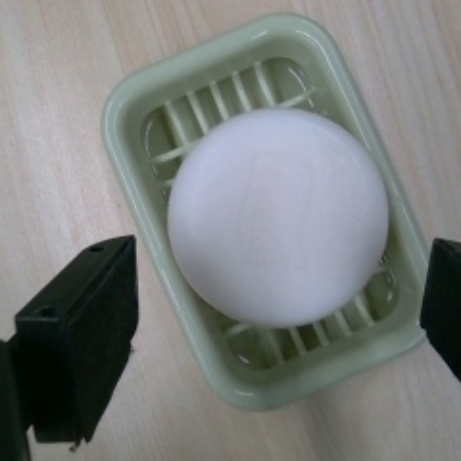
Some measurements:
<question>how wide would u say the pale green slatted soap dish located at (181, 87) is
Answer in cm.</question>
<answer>8.4 cm wide.</answer>
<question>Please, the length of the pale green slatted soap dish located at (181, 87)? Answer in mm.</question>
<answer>Around 119 mm long.</answer>
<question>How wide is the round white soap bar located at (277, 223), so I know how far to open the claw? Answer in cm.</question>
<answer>6.1 cm wide.</answer>
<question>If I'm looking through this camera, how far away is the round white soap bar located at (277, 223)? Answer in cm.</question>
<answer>I'd say 11.5 cm.</answer>
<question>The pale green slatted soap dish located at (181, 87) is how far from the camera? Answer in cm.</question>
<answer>14.5 cm, roughly.</answer>
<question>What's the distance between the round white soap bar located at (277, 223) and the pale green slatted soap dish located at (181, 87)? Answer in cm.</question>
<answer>Somewhere around 6.4 cm.</answer>
